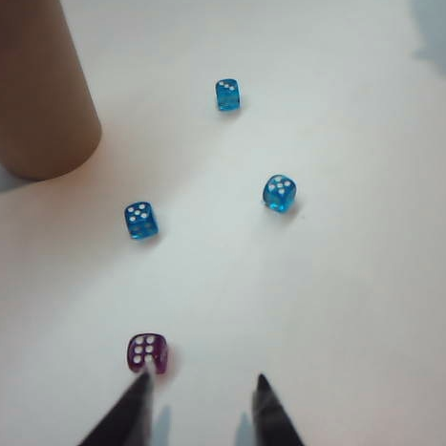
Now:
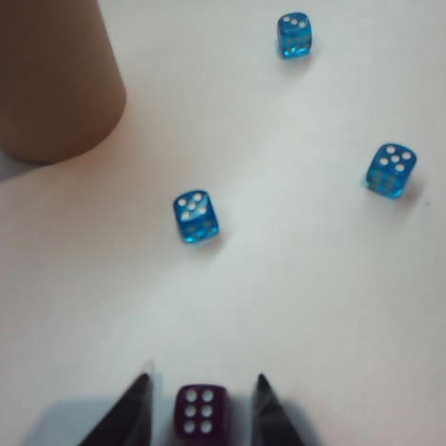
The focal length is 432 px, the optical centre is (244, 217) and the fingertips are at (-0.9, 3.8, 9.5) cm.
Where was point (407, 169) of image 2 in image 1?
[286, 192]
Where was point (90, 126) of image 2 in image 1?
[70, 152]
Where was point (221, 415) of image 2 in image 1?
[159, 351]
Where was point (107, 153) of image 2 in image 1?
[84, 174]
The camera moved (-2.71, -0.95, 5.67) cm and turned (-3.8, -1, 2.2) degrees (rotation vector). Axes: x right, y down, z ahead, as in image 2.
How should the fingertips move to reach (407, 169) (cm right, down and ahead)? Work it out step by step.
In image 1: (286, 192)
Lens distortion: small
Without the rotation = (286, 192) rotated by (3.8, 1, -2.2) degrees = (292, 161)
Disparity in x = 292 - 407 = -115 px
Pixels from centre = 292 - 244 = 48 px
Depth = (focal length · move right - pixels from centre · move ahead) / disparity = (432 · (-2.71) - 48 · 5.67) / (-115) = (-1170.72 - 272.16) / (-115) = -1442.88 / (-115) = 12.5 cm
Right of the camera = (x - centre x) · depth / focal length = (407 - 244) · 12.5 / 432 = 4.7 cm
Down from the camera = (y - centre y) · depth / focal length = (169 - 217) · 12.5 / 432 = -1.4 cm
From the fingertips = (right, down, depth) - fingertips = (4.7, -1.4, 12.5) - (-0.9, 3.8, 9.5) = (5.6, -5.2, 3.0) cm
If I closed now, would that point be between the fingertips? no
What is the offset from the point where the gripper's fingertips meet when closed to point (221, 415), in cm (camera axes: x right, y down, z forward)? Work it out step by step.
In image 1: (159, 351)
Lens distortion: small
Without the rotation = (159, 351) rotated by (3.8, 1, -2.2) degrees = (173, 323)
Disparity in y = 323 - 415 = -92 px
Pixels from centre = 323 - 217 = 106 px
Depth = (focal length · move down - pixels from centre · move ahead) / disparity = (432 · (-0.95) - 106 · 5.67) / (-92) = (-410.4 - 601.02) / (-92) = -1011.42 / (-92) = 11.0 cm
Right of the camera = (x - centre x) · depth / focal length = (221 - 244) · 11.0 / 432 = -0.6 cm
Down from the camera = (y - centre y) · depth / focal length = (415 - 217) · 11.0 / 432 = 5.0 cm
From the fingertips = (right, down, depth) - fingertips = (-0.6, 5.0, 11.0) - (-0.9, 3.8, 9.5) = (0.3, 1.2, 1.5) cm
If I closed now, would that point be between the fingertips? maybe
